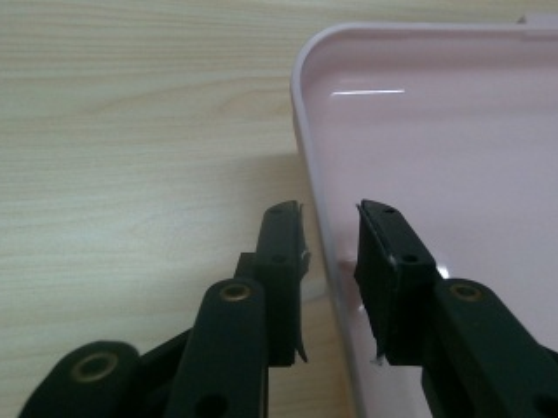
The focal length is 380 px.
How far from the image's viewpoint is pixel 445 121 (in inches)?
6.81

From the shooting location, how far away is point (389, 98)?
172 mm

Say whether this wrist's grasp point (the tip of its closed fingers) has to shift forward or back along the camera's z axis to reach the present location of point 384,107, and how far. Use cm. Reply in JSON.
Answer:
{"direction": "forward", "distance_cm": 5.7}

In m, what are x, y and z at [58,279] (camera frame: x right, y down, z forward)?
(-0.105, 0.034, 0.184)

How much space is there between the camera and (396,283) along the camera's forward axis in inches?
3.00

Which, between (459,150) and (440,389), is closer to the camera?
(440,389)

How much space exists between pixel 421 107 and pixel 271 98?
0.282 feet

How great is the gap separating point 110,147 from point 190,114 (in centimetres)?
4.5

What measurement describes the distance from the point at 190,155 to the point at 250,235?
0.176ft

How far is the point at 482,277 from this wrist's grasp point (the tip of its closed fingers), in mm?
86

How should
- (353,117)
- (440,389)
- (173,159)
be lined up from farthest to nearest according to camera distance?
(173,159) → (353,117) → (440,389)

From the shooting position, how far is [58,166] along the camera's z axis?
0.192m

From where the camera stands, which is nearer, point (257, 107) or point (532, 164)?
point (532, 164)

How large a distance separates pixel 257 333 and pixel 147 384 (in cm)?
2.1

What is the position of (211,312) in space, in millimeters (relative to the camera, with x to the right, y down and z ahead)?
(-12, 18, 66)

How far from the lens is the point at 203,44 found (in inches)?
8.54

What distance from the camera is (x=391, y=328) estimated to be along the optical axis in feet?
0.259

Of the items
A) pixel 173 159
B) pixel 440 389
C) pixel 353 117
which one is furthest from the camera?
pixel 173 159

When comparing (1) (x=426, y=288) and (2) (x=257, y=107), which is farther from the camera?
(2) (x=257, y=107)

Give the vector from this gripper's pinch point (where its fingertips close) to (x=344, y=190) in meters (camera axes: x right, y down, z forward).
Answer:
(0.014, -0.015, 0.046)

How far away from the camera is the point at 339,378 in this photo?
0.201 metres

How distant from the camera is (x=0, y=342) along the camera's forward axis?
0.575 ft

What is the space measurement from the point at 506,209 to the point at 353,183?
72 millimetres

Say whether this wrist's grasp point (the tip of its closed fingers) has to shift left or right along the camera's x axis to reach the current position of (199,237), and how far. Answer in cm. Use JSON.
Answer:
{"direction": "left", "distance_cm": 5.5}

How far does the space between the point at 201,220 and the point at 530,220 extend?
0.159 m

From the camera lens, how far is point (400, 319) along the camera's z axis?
78 millimetres

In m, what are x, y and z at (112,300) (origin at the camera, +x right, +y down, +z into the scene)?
(-0.081, 0.045, 0.187)
